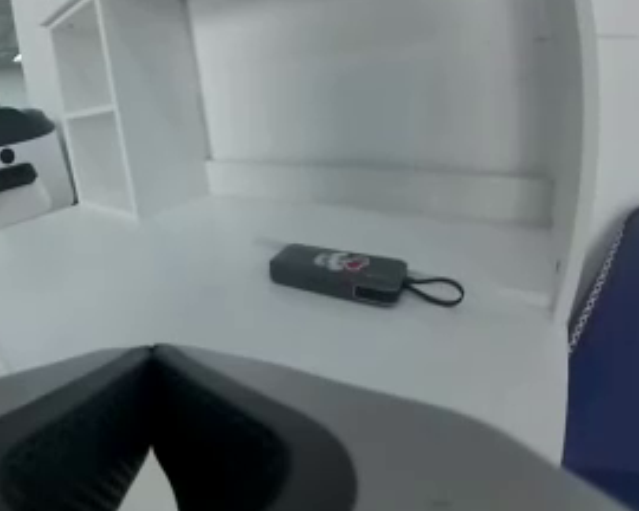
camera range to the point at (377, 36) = 0.568 metres
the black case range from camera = 0.448 metres
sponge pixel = not found
